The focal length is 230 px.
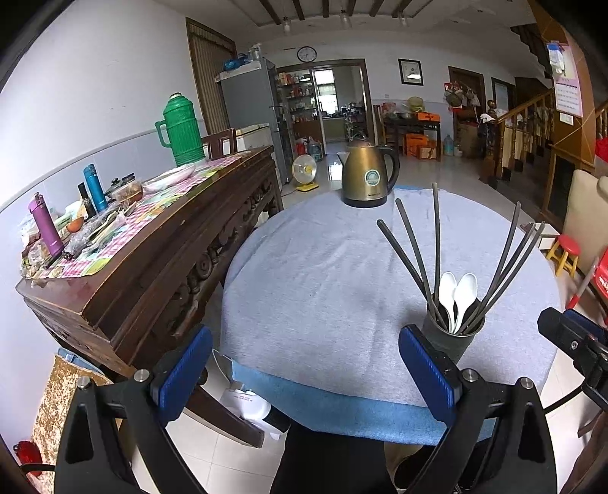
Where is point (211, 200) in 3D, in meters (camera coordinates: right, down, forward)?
(-0.209, -0.139, 0.496)

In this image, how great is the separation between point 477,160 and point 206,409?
5.133m

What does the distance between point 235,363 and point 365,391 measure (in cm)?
19.9

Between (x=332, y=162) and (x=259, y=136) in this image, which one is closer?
(x=259, y=136)

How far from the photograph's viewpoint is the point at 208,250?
1.626ft

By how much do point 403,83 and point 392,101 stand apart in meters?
0.470

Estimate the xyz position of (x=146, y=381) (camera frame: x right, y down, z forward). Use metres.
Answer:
(-0.057, 0.044, 0.062)

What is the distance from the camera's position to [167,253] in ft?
1.156

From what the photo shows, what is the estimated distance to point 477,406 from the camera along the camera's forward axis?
0.165 feet

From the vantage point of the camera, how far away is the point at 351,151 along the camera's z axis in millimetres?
602

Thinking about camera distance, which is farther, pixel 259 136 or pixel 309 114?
pixel 309 114

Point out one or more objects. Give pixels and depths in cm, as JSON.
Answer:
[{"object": "tiled floor", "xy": [426, 167], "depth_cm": 299.9}, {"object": "table", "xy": [323, 274], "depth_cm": 47.6}]

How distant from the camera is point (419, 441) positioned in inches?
7.41

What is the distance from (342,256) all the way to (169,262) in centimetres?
35.5

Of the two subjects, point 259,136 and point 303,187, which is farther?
point 303,187

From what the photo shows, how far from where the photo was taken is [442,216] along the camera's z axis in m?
0.595

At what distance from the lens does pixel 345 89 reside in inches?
139.74

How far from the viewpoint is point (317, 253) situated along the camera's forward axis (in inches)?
21.16
